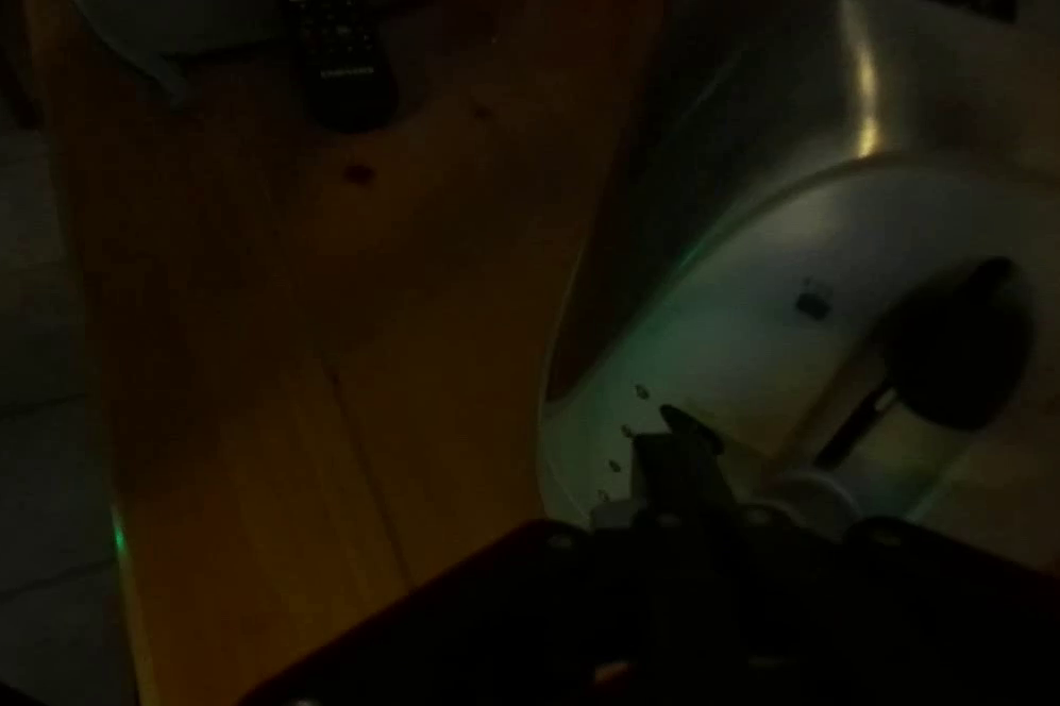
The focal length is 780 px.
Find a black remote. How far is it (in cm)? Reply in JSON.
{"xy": [345, 65], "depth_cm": 37.5}
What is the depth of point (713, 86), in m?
0.177
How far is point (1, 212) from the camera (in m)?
1.474
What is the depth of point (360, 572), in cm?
26.3
